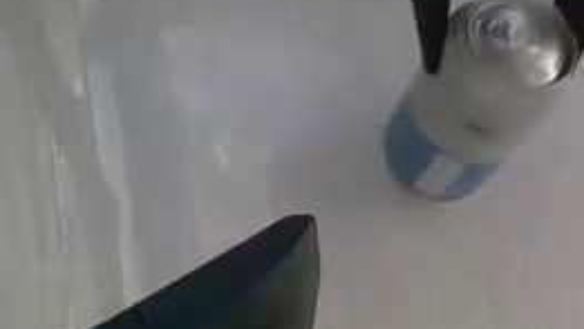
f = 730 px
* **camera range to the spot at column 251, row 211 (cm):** 43
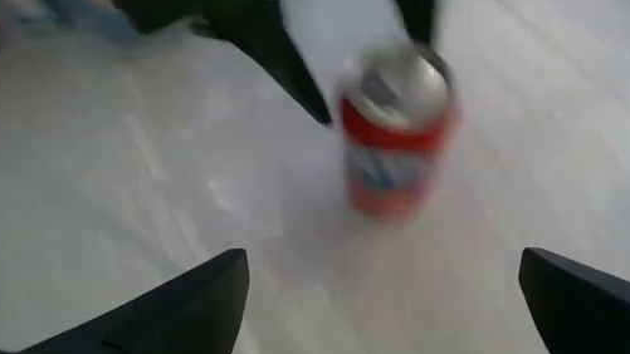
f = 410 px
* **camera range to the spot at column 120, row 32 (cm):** 38
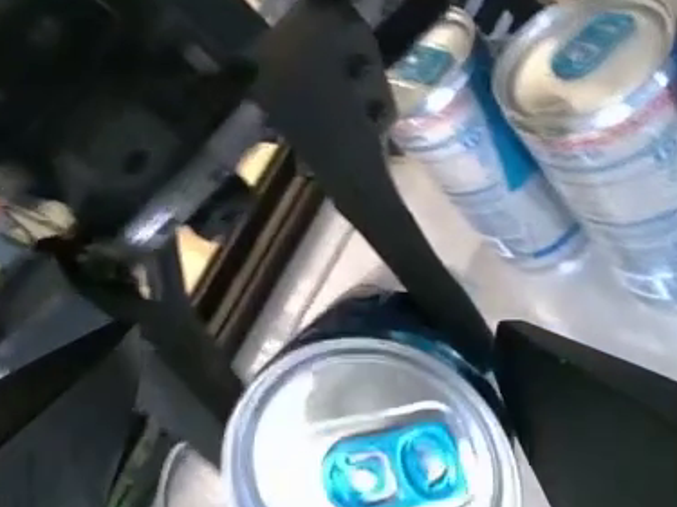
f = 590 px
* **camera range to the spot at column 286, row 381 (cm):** 11
